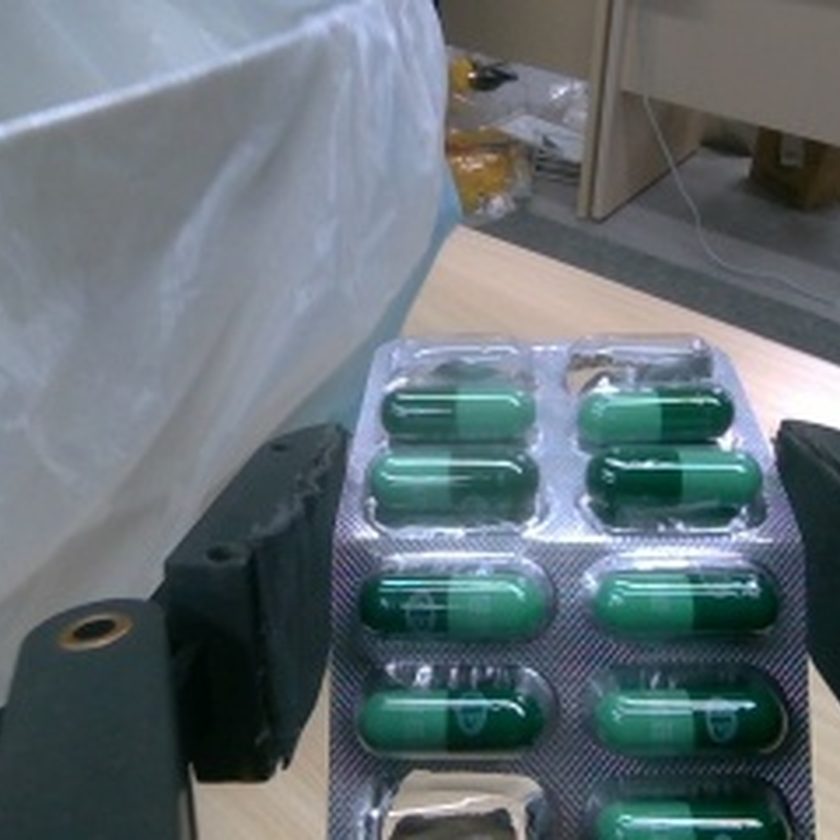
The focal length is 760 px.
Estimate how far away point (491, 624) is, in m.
0.077
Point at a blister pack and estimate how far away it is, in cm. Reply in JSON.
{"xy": [565, 579], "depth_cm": 8.0}
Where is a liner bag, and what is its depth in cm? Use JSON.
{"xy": [68, 316], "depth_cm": 14.7}
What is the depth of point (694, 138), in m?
2.002
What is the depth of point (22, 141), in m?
0.128
